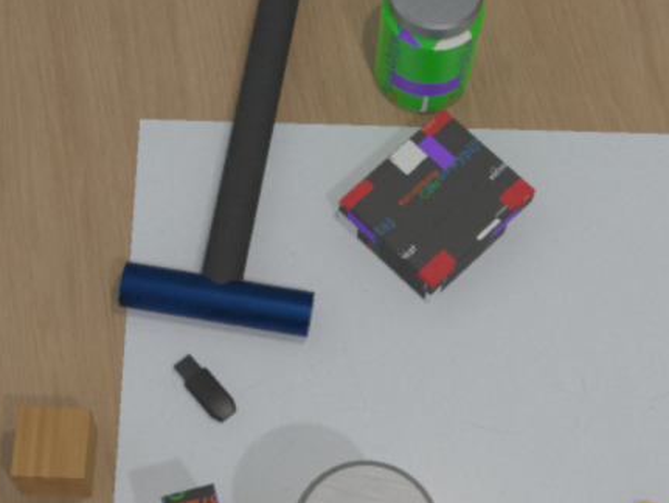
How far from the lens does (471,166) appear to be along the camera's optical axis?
3.056 feet

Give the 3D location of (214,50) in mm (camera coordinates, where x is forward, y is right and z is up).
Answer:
(993, -75, 127)

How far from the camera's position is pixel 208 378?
89.6cm

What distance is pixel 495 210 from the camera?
0.921m

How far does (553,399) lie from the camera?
906 mm

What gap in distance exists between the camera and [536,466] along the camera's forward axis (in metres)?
0.889

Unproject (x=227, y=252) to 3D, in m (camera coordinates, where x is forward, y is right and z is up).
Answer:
(0.908, -0.062, 0.000)

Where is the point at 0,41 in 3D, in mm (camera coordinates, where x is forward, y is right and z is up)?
(990, -209, 132)

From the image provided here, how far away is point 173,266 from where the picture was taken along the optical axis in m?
0.931

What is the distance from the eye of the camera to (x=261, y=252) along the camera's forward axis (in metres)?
0.936

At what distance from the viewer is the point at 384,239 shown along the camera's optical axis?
911 millimetres

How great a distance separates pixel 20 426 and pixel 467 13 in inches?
13.33

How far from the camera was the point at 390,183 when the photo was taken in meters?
0.925

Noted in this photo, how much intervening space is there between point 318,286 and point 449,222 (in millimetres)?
86
